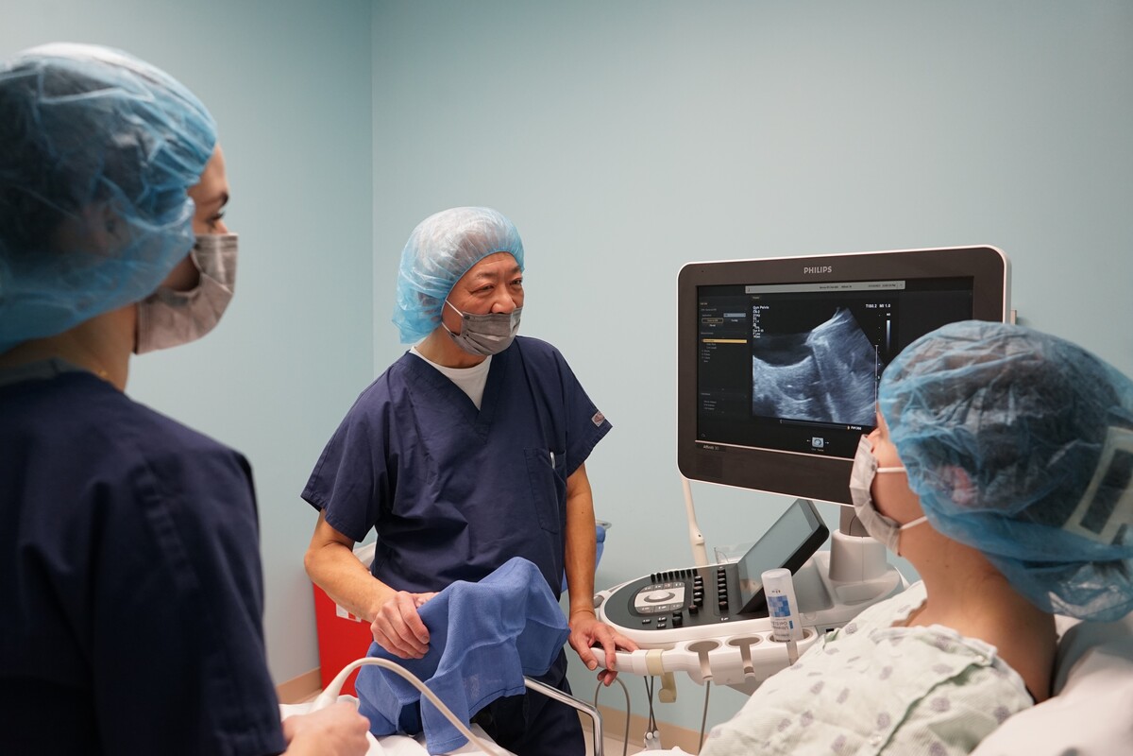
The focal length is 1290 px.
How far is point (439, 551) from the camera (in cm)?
184.9
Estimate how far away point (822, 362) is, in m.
1.80
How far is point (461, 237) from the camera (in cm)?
192.9
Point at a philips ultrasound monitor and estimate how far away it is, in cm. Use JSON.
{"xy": [808, 356], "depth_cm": 180.6}
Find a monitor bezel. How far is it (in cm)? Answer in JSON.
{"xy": [792, 272], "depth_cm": 181.4}
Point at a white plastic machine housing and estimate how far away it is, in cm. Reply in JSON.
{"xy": [741, 635], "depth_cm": 174.2}
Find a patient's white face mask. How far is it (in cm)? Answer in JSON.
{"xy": [866, 499], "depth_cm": 150.6}
